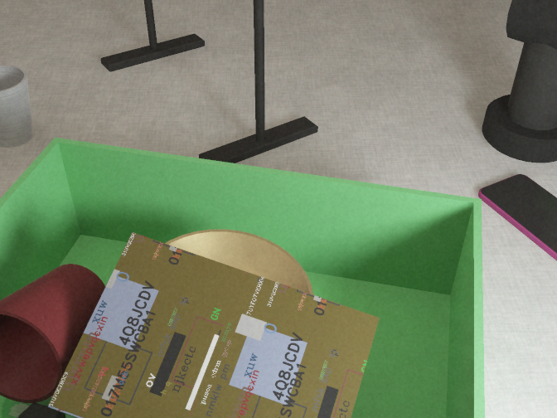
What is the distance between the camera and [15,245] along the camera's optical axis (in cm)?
58.5

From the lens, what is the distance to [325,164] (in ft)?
2.658

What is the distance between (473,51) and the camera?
1.055m

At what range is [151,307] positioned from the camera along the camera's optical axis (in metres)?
0.469

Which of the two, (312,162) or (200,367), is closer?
(200,367)

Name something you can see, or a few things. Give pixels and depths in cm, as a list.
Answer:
- phone (551, 224): 71.4 cm
- cup (20, 346): 51.3 cm
- book (211, 344): 46.1 cm

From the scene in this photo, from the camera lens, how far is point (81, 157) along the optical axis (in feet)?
2.085

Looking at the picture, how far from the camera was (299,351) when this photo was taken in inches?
18.19

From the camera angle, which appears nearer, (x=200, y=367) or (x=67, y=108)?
(x=200, y=367)

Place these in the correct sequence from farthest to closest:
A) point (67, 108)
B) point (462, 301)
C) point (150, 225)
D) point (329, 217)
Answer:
point (67, 108), point (150, 225), point (329, 217), point (462, 301)

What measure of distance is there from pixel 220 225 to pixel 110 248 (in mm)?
125

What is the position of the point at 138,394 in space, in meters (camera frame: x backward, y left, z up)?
(-0.445, 0.093, -0.124)

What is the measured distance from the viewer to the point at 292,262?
0.551 metres

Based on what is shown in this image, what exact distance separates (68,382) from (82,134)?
474mm

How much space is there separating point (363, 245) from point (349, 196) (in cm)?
5.8

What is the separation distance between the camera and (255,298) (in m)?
0.476

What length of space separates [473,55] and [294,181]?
1.903 ft

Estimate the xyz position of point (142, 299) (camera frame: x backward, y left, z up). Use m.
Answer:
(-0.471, 0.097, -0.064)
